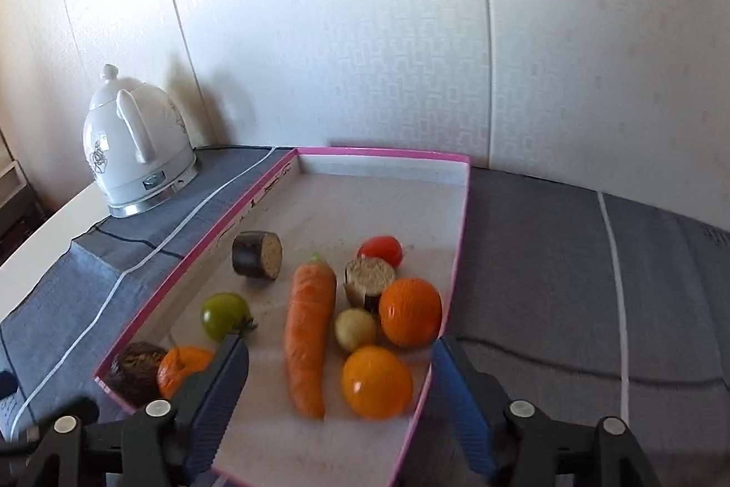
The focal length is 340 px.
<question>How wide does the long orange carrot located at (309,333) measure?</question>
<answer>~1.0 inches</answer>
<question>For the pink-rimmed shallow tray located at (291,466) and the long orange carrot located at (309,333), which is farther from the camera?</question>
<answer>The long orange carrot</answer>
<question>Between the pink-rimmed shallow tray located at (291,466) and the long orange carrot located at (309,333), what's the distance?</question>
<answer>~3.0 inches</answer>
